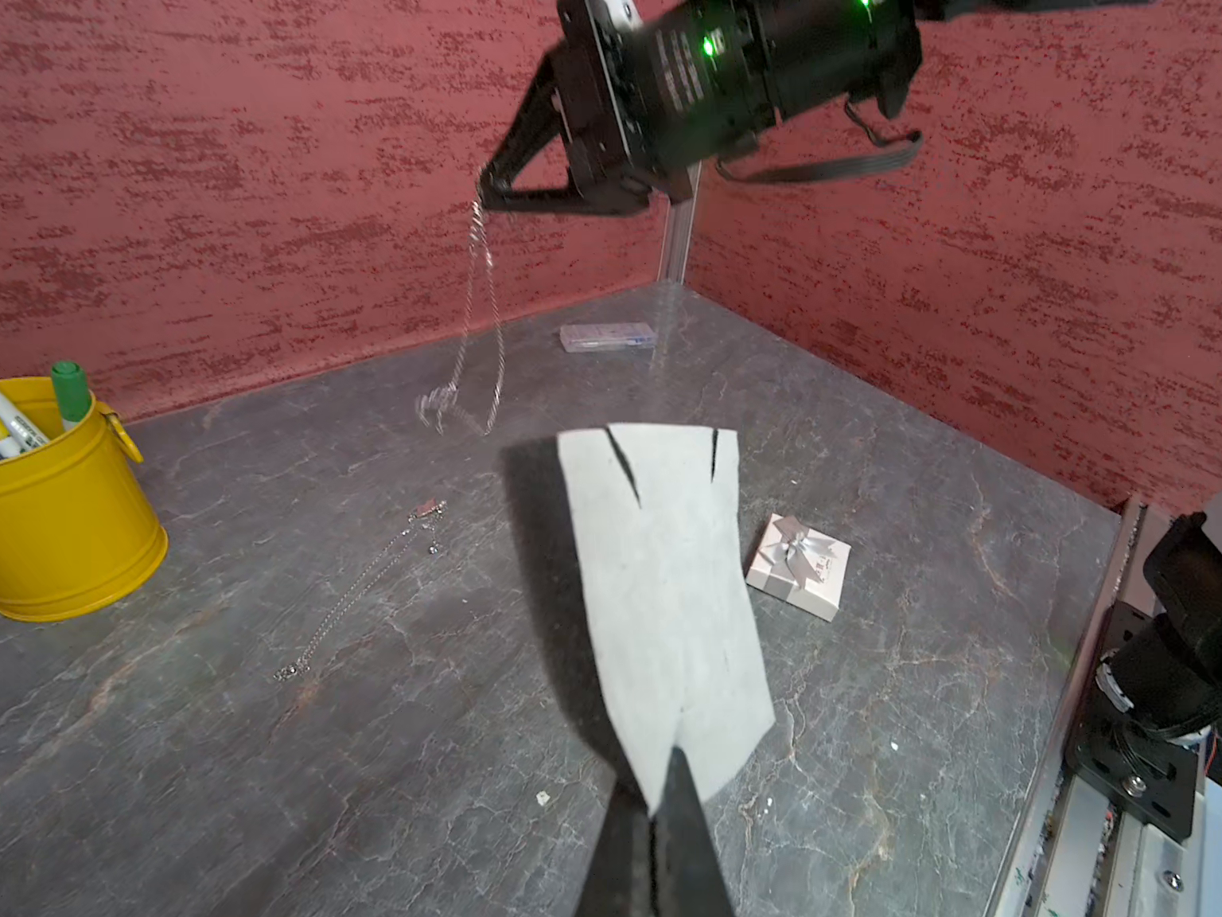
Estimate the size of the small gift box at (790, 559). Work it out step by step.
Physical size ≈ 7.4 cm
Edges: (759, 545), (842, 583)
Size in the image = √((842 − 759)² + (583 − 545)²) = 91 px
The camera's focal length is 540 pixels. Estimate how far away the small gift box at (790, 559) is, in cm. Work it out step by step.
Depth = focal length × physical size / size in the image = 540 × 7.4 / 91 = 43.9 cm
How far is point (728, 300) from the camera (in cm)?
93.1
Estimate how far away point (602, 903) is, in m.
0.064
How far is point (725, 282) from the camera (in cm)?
91.9
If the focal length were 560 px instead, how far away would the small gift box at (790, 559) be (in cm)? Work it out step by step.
Depth = focal length × physical size / size in the image = 560 × 7.4 / 91 = 45.5 cm
